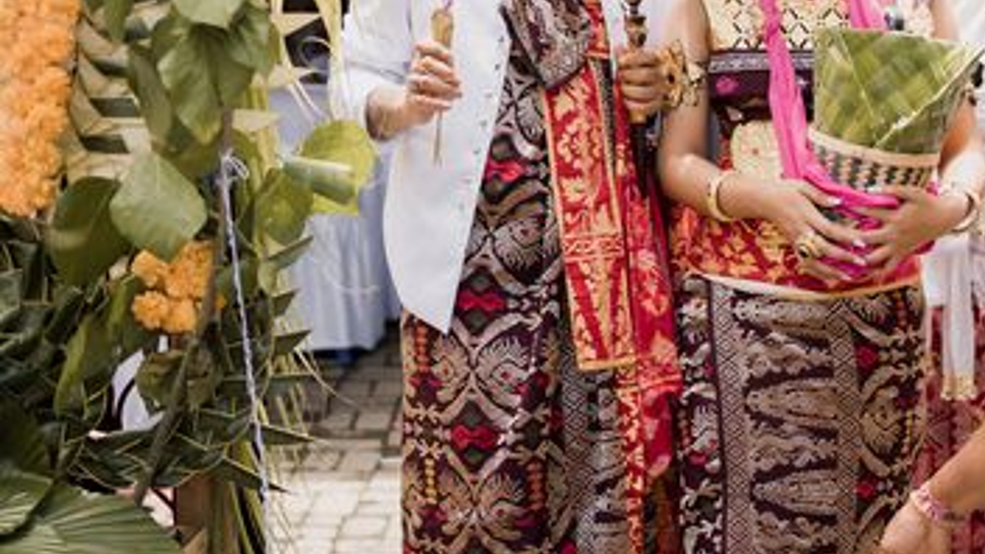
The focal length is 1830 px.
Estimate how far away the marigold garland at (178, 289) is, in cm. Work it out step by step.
Edges: (185, 245), (184, 336)
Physical size ≈ 13.6 cm
Size in pixels = √((185 − 184)² + (336 − 245)²) = 91 px
Depth = focal length × physical size / size in pixels = 1830 × 13.6 / 91 = 273.5 cm
